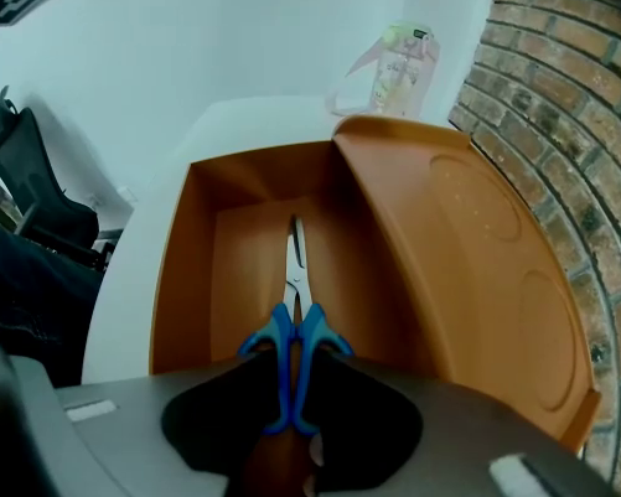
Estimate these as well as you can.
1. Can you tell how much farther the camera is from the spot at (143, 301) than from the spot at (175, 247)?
Roughly 0.026 m
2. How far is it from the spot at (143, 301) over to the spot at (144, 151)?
Roughly 0.729 m
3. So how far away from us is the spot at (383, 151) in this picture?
Roughly 0.115 m
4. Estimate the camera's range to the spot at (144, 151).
Roughly 0.496 m
